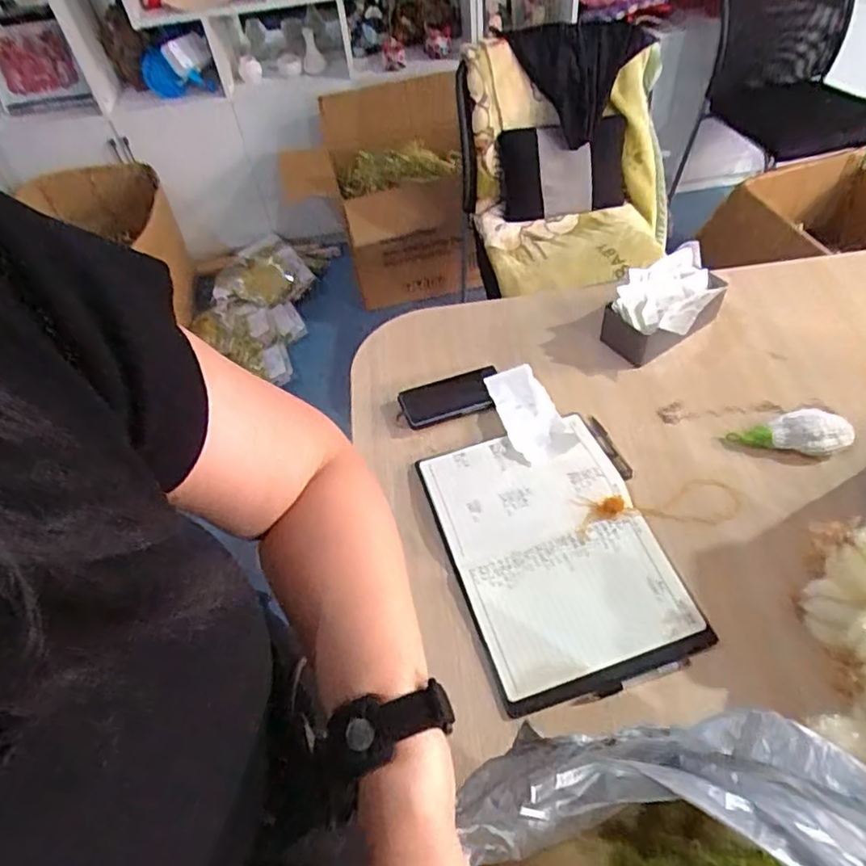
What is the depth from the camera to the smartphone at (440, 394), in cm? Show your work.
Edge pixels: (397, 401), (496, 372)
Real size parallel to the image plane ≈ 15.6 cm
Apparent size = √((496 − 397)² + (401 − 372)²) = 103 px
Focal length ≈ 620 px
Depth = focal length × real size ÷ apparent size = 620 × 15.6 ÷ 103 = 93.9 cm
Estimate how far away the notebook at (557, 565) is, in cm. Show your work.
Edge pixels: (503, 436), (597, 693)
Real size parallel to the image plane ≈ 34.5 cm
Apparent size = √((597 − 503)² + (693 − 436)²) = 274 px
Depth = focal length × real size ÷ apparent size = 620 × 34.5 ÷ 274 = 78.1 cm
